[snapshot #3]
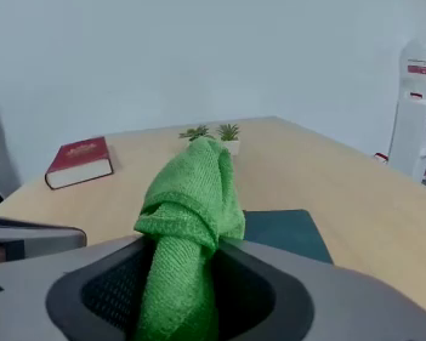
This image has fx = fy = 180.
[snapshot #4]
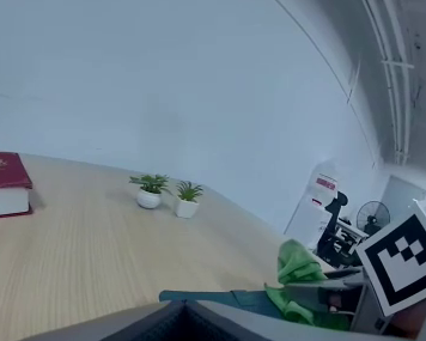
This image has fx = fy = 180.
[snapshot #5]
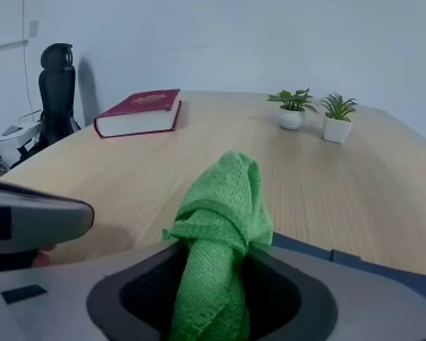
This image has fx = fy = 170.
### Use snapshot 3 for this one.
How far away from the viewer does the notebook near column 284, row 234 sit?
Looking through the camera, the notebook near column 284, row 234 is about 236 mm away.

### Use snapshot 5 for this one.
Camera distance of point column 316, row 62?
The distance between the lens and point column 316, row 62 is 584 mm.

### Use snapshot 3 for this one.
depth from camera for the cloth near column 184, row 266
The cloth near column 184, row 266 has a depth from the camera of 78 mm.

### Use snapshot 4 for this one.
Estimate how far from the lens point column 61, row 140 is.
From the lens, point column 61, row 140 is about 613 mm away.

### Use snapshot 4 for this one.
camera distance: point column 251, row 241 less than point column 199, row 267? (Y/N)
N

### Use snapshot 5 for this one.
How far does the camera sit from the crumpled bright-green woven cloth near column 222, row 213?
The z-distance from the camera to the crumpled bright-green woven cloth near column 222, row 213 is 87 mm.

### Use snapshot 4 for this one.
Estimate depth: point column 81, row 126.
The z-distance from the camera to point column 81, row 126 is 654 mm.

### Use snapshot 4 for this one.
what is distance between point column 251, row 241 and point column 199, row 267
Point column 251, row 241 and point column 199, row 267 are 235 mm apart.

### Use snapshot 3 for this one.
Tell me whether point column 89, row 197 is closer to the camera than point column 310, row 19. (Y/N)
Y

